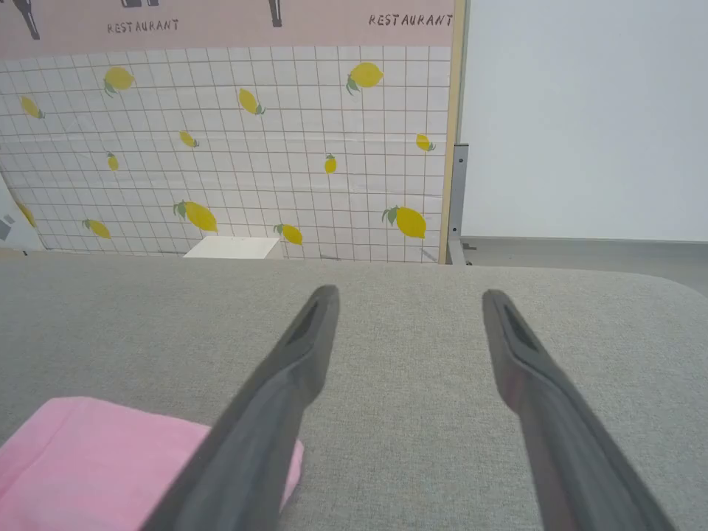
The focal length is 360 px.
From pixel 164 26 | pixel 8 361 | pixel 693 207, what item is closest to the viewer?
pixel 8 361

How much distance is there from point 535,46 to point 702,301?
652mm

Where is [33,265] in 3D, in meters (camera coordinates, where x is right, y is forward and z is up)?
(-0.418, 0.508, 0.001)

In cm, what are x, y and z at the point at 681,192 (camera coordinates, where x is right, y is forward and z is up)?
(84.6, 83.5, 19.1)

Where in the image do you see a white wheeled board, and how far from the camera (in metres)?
(647, 117), 0.769 metres

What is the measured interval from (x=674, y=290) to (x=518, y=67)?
619 mm

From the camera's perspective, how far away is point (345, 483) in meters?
0.235

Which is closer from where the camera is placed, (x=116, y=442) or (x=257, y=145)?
(x=116, y=442)

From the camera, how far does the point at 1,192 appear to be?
1.024 m

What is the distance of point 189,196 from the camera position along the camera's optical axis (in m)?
0.934

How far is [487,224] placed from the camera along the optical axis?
0.983m

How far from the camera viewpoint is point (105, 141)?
0.895 m

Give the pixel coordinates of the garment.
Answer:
(95, 464)

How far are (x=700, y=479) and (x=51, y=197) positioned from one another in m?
1.335

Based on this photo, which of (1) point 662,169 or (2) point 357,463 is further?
(1) point 662,169

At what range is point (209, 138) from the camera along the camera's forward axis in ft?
2.772

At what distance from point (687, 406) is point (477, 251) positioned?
0.771m

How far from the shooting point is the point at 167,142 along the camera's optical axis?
86.8 centimetres

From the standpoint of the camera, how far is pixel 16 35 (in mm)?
797
